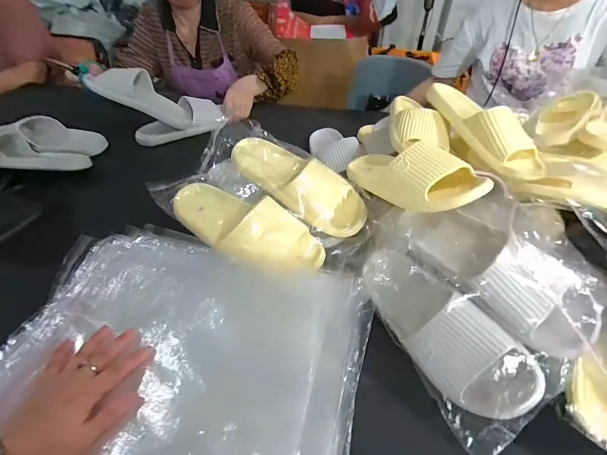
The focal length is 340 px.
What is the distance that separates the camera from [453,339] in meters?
0.383

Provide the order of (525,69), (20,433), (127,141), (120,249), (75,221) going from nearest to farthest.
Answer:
1. (20,433)
2. (120,249)
3. (75,221)
4. (127,141)
5. (525,69)

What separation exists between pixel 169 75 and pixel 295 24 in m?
1.533

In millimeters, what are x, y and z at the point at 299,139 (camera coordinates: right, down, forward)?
(-12, -282, 1079)

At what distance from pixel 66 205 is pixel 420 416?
766 mm

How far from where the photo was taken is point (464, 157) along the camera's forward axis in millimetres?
629

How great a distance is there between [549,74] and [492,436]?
98.0cm

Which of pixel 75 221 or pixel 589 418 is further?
pixel 75 221

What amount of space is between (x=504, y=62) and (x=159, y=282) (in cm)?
106.4

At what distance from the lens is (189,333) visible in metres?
0.452

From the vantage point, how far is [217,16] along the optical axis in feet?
3.422

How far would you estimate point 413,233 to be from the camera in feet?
1.682

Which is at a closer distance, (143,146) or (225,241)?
(225,241)

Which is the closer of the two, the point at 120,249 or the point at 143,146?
the point at 120,249

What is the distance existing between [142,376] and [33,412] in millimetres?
106

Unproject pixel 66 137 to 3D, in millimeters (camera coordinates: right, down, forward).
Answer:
(-606, -231, 860)

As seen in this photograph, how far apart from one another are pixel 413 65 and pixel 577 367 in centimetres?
149.0

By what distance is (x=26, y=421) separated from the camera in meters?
0.356

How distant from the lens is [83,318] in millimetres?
472

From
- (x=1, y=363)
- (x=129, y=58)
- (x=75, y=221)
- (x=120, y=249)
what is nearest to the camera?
(x=1, y=363)

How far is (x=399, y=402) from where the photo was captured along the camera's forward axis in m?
0.449

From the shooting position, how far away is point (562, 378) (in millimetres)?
353

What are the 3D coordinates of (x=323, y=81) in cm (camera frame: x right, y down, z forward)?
(10.9, -78.7, 181.7)
